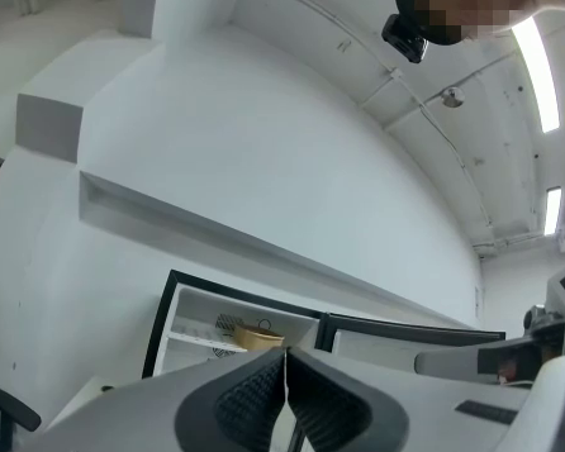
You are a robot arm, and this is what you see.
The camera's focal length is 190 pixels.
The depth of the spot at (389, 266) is 46 in.
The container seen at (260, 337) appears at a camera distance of 16 in.
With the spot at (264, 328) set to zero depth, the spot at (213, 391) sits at -21 in.
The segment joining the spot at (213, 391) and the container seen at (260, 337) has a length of 16 in.
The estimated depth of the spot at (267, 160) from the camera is 35 in.
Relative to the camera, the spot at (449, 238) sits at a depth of 80 in.
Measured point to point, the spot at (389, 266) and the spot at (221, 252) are 42 in apart.
